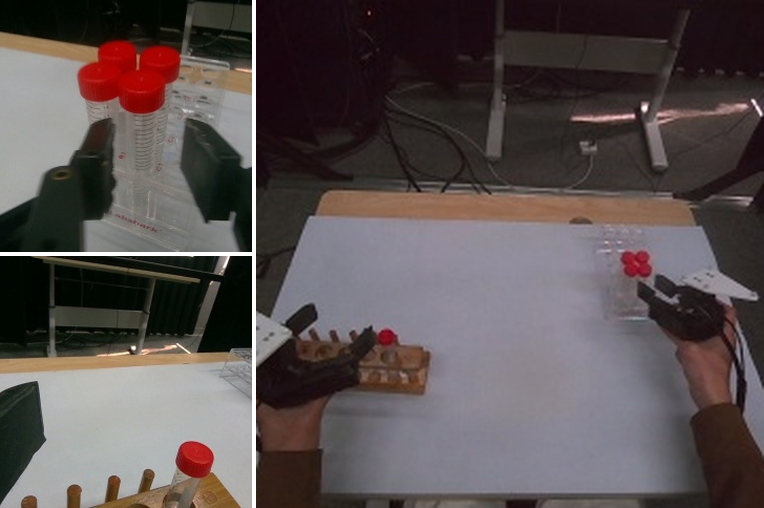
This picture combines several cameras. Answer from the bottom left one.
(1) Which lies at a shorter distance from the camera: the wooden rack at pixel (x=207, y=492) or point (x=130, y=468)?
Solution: The wooden rack at pixel (x=207, y=492) sits closer.
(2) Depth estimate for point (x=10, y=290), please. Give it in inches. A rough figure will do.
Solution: I'd estimate 58 in.
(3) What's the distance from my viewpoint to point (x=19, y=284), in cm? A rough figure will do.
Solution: I'd estimate 141 cm.
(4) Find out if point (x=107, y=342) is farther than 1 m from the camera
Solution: yes
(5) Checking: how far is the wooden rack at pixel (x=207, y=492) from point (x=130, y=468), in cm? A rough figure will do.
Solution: It's about 13 cm.
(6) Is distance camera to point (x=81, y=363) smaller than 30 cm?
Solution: no
